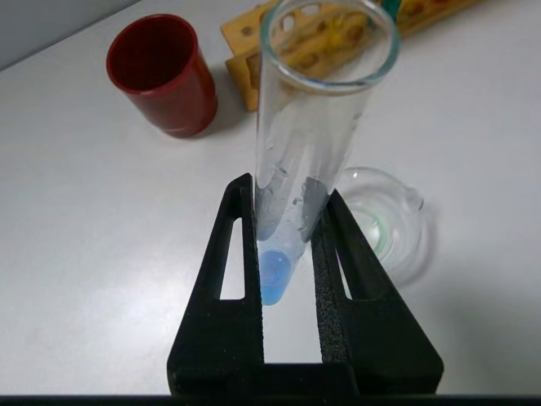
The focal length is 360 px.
(1) The dark red cup less wide than 30 millimetres? (yes/no)
Solution: no
(2) What's the range from the camera to the dark red cup? A rough figure will do.
Solution: 366 millimetres
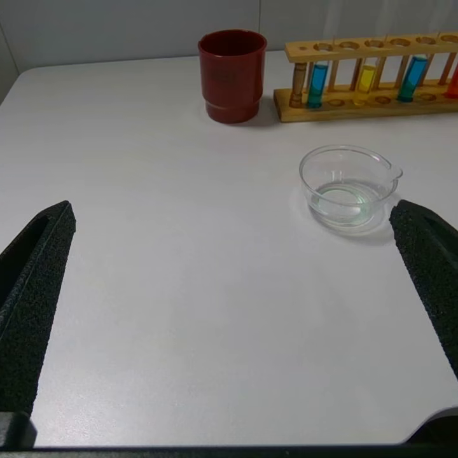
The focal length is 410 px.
(3) The red cup less wide than 200 millimetres? (yes/no)
Solution: yes
(4) What's the range from the camera to the blue-pigment test tube at (418, 64)? A rough figure will do.
Solution: 473 millimetres
